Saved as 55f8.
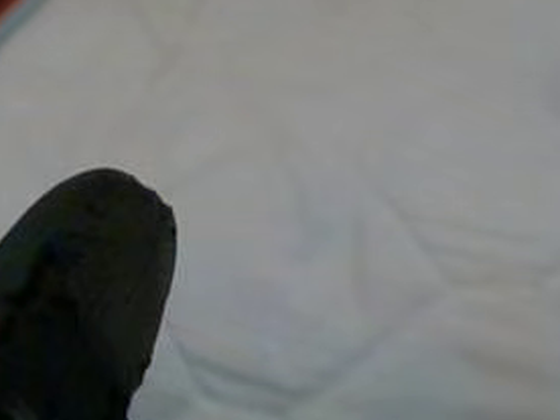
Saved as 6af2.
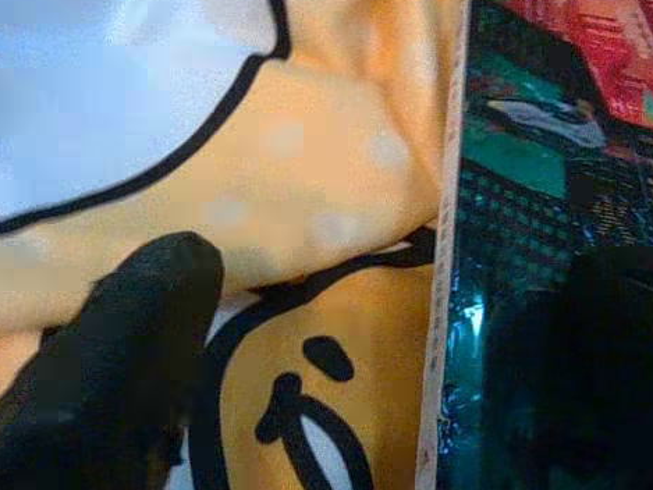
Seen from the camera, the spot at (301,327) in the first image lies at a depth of 35.1 centimetres.
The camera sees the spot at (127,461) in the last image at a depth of 6.7 centimetres.
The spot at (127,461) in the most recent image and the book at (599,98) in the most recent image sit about 11.9 centimetres from each other.
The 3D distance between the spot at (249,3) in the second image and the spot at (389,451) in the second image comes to 12.2 centimetres.
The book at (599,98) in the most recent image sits 12.6 centimetres from the camera.
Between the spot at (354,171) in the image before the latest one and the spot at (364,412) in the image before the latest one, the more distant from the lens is the spot at (354,171) in the image before the latest one.
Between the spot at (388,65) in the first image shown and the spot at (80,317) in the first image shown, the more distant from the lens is the spot at (388,65) in the first image shown.
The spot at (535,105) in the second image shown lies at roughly 12.2 centimetres from the camera.
